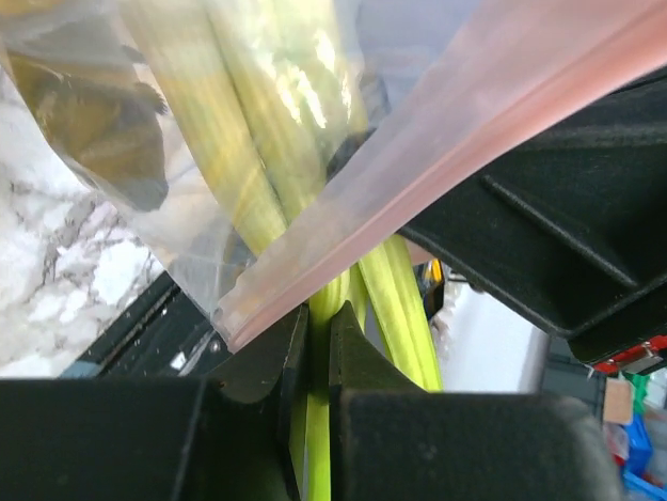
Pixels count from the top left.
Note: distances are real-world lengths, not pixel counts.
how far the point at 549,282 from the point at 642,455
It's about 249.7 centimeters.
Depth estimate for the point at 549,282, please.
Estimated at 11.7 centimeters.
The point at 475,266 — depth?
I'd say 11.0 centimeters.
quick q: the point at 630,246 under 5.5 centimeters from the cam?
nope
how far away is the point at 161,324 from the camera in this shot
I'd estimate 39.1 centimeters.
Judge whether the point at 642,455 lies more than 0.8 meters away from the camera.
yep
